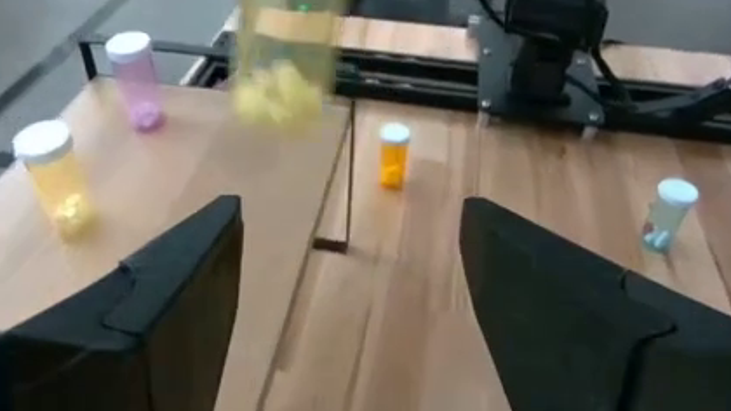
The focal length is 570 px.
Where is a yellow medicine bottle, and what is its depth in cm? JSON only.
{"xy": [42, 140], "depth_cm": 27.2}
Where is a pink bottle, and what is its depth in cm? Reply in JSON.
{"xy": [127, 46], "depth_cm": 34.0}
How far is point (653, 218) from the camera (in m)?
0.445
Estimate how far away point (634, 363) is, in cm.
6.0
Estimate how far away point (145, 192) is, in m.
0.326
